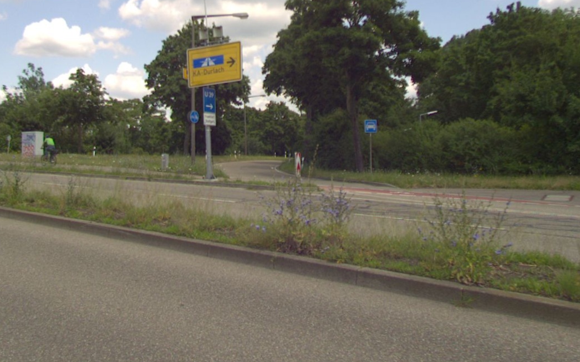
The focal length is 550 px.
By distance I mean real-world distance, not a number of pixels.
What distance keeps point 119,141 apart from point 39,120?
11760 mm

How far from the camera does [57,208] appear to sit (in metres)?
9.23

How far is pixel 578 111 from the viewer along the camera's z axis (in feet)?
77.7

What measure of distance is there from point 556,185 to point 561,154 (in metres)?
2.44

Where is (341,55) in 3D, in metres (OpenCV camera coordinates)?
(2.53, -6.08, 27.30)

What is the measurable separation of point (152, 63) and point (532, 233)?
50.5 m

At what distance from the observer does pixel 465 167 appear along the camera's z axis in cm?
2753

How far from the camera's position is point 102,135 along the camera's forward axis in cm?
6458

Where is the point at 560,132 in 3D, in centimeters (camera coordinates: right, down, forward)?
(1133, -209, 2461)

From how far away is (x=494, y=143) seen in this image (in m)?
27.5

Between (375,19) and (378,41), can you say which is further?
(375,19)

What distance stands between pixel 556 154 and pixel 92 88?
5141cm

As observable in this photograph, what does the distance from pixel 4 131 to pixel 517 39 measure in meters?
54.2

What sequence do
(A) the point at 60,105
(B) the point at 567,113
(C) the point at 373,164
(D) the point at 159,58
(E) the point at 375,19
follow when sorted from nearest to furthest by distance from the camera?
1. (B) the point at 567,113
2. (E) the point at 375,19
3. (C) the point at 373,164
4. (D) the point at 159,58
5. (A) the point at 60,105

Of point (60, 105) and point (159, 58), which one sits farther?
point (60, 105)

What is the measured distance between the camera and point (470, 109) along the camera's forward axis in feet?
142

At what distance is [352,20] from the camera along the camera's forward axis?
30380 millimetres

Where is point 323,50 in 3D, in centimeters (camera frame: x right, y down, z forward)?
(161, -625, 2698)

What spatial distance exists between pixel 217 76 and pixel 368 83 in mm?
14460

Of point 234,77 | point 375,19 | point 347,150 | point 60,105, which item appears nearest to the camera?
point 234,77

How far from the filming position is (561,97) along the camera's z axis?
24.3 m

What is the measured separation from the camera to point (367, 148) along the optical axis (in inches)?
1340

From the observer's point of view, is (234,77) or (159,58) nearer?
(234,77)
